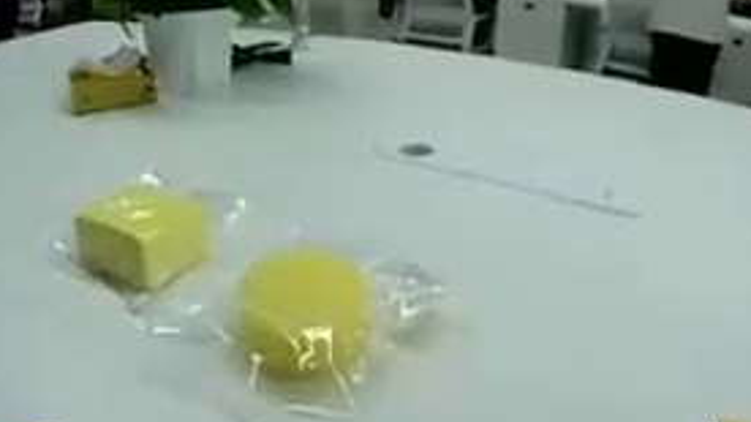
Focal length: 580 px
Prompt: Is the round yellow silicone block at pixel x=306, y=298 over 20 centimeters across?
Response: Nope.

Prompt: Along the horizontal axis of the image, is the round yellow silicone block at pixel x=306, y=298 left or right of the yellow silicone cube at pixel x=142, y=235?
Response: right

